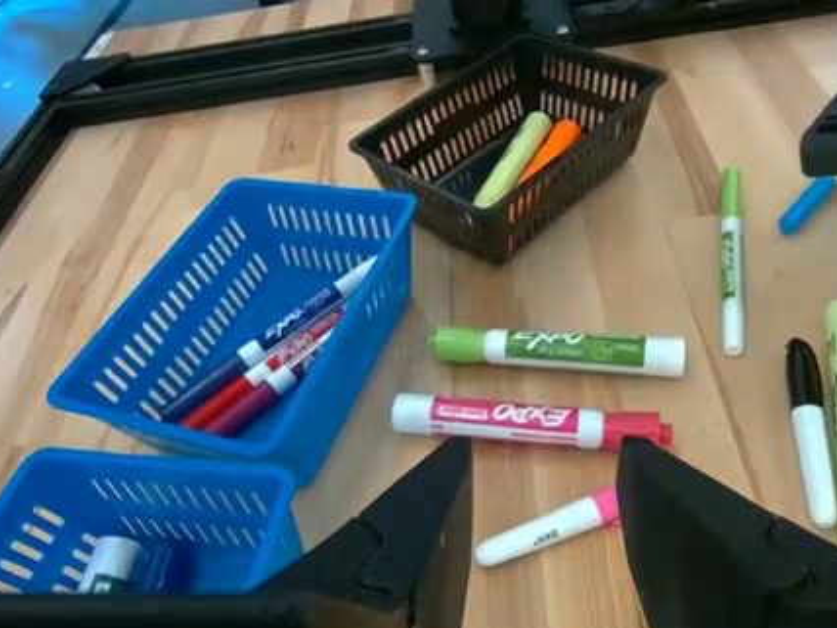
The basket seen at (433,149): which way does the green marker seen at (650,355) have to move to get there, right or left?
Left

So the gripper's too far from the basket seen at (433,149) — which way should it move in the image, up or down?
Up

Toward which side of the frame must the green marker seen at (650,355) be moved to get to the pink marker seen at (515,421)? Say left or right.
Left

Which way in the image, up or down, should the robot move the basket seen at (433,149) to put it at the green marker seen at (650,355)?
Down

